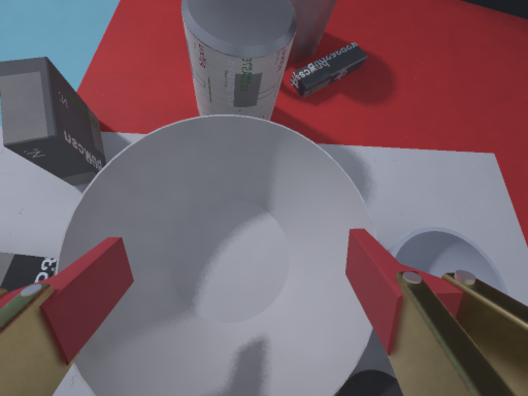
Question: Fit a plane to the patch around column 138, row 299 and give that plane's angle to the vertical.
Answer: ~32 degrees

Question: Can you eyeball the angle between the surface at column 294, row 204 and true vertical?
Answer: ~33 degrees

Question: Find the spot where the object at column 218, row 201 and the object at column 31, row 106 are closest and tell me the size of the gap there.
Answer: ~39 mm

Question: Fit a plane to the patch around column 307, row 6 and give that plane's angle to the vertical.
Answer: ~1 degree

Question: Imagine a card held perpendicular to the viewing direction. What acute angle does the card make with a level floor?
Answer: ~20 degrees

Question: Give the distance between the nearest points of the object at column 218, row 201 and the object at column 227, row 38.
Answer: ~18 mm

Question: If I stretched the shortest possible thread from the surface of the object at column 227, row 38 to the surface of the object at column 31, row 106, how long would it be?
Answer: ~92 mm

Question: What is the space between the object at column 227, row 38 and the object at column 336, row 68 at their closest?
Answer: ~43 mm

